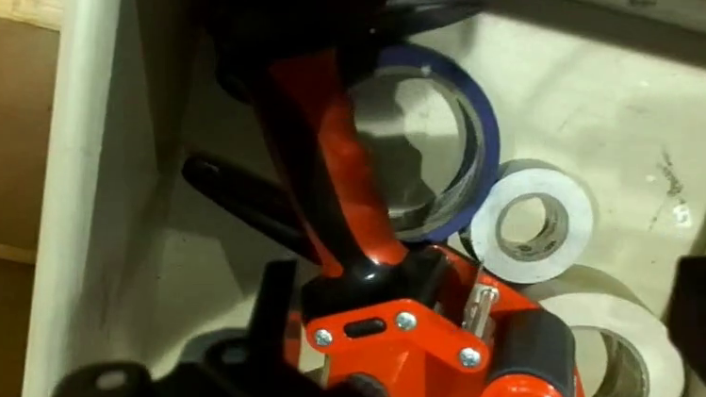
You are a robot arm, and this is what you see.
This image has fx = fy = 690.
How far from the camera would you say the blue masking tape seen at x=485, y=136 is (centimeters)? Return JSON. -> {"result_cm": 31.2}
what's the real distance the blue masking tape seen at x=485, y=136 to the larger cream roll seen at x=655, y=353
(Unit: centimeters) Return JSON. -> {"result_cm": 14.4}
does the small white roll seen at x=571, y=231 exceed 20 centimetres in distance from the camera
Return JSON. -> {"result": true}
